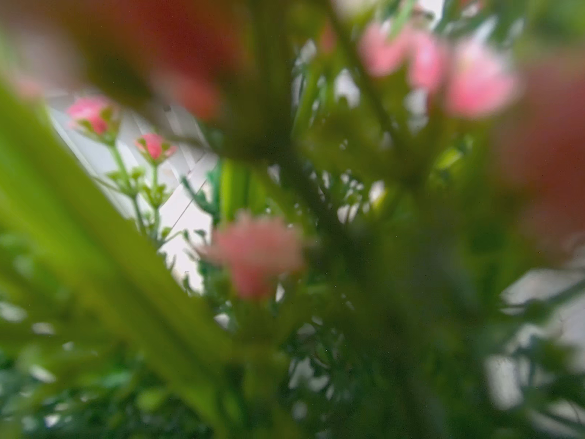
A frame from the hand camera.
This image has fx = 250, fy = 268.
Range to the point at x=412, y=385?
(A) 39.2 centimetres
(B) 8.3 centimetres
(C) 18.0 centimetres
(B)
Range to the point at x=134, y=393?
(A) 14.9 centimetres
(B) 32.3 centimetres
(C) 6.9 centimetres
(C)
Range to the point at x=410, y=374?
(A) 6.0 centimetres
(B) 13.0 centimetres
(A)
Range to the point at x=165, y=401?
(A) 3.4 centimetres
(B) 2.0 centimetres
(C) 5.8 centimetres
(C)
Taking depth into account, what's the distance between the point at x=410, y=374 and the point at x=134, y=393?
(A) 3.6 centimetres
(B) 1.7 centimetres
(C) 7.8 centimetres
(C)
